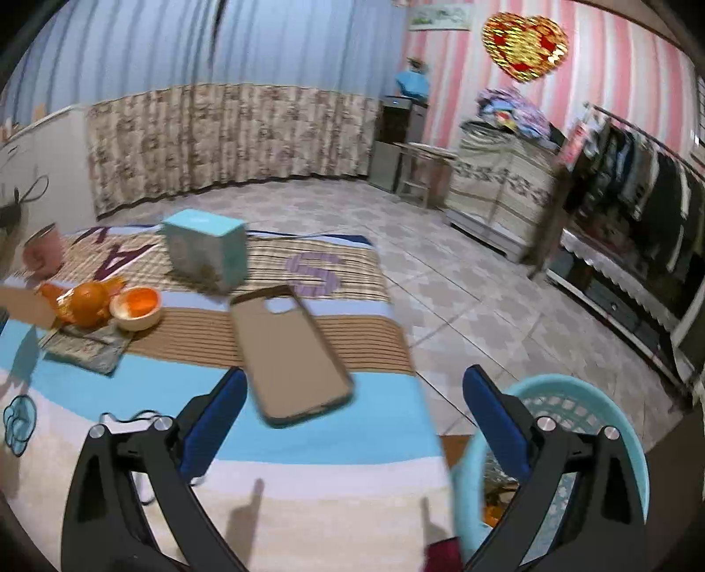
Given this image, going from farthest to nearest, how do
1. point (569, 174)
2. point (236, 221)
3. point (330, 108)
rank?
point (330, 108)
point (569, 174)
point (236, 221)

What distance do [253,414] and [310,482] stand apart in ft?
0.212

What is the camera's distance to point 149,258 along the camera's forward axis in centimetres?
30.4

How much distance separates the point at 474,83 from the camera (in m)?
1.793

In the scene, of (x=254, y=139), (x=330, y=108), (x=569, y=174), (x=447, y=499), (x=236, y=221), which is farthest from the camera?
(x=330, y=108)

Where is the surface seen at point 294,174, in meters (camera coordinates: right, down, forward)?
(-0.598, -1.155, 2.539)

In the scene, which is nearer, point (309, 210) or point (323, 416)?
point (323, 416)

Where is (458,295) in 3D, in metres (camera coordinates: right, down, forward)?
(0.506, 0.034, 1.239)

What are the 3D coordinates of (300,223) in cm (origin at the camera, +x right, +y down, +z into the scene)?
(-33.2, -41.1, 165.0)

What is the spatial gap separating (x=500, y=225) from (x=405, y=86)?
169.3 cm

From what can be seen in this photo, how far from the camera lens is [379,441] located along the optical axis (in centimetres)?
17.0

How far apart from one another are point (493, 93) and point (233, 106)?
6.787 ft

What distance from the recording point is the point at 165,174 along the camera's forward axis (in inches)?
65.87

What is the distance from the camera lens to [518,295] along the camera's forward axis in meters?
1.336

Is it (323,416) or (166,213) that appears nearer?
(323,416)

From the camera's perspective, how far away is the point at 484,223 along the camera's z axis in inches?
70.35

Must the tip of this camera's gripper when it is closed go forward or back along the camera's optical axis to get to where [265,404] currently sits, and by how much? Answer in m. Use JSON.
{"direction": "forward", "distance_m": 0.046}

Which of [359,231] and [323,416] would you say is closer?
[323,416]

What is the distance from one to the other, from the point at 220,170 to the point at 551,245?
277.7 cm

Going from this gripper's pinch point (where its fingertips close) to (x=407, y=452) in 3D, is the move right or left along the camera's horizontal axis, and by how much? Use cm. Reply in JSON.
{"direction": "right", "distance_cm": 3.7}

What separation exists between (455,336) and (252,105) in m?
2.306

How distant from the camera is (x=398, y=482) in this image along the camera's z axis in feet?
0.474

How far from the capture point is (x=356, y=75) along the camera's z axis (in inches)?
82.71

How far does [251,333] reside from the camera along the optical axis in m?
0.232

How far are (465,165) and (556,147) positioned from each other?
0.735m

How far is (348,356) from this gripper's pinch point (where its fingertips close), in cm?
10.3

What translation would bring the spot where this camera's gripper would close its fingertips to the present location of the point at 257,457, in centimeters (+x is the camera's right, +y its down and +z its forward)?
(-6.4, 7.5, 1.6)
